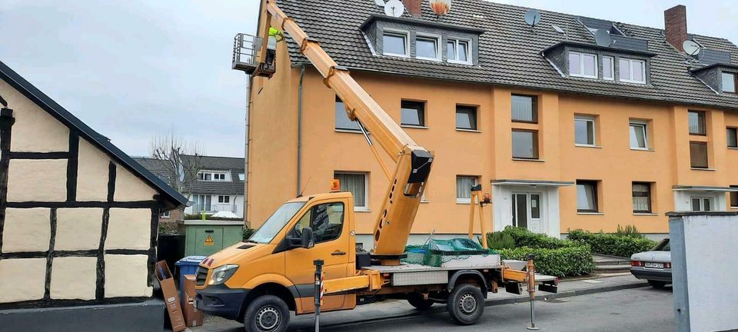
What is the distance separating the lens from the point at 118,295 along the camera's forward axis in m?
9.31

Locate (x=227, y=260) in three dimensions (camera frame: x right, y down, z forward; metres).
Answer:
(-2.30, 1.53, 9.14)

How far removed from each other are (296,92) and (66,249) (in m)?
9.19

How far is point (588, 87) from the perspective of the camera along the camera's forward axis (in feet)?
68.2

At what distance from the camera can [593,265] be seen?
1614 cm

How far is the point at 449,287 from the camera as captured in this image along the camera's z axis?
33.5 ft

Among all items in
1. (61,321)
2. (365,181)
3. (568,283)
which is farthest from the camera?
(365,181)

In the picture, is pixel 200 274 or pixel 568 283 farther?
pixel 568 283

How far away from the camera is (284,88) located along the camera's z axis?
18.1 m

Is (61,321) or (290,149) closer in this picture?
(61,321)

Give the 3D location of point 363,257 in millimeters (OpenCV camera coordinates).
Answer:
(-104, 1654, 10164)

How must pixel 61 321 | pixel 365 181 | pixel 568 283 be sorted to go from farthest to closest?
pixel 365 181
pixel 568 283
pixel 61 321

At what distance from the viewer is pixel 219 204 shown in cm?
5497

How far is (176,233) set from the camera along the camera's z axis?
742 inches

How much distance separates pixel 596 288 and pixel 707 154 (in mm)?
12535

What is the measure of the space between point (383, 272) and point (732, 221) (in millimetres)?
5394

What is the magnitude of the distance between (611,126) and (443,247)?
13.3 m

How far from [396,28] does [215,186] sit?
4074 centimetres

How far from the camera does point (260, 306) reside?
9031 mm

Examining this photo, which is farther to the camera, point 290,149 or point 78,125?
point 290,149

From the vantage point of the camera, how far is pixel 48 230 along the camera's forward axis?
9000 mm

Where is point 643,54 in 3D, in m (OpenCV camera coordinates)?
(10.78, -4.40, 22.20)

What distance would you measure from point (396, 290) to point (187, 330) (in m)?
3.89
